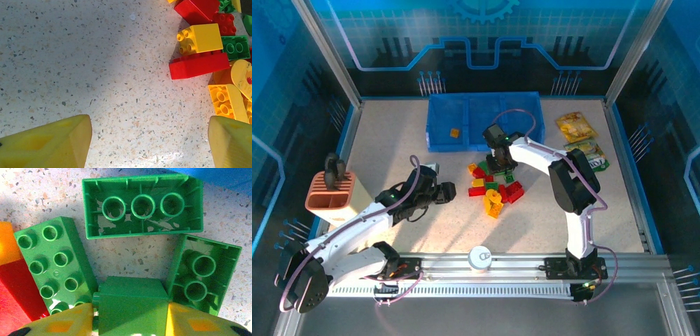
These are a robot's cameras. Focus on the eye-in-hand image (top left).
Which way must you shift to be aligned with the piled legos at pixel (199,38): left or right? right
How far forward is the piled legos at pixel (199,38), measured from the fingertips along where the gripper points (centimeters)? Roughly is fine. approximately 13 centimeters
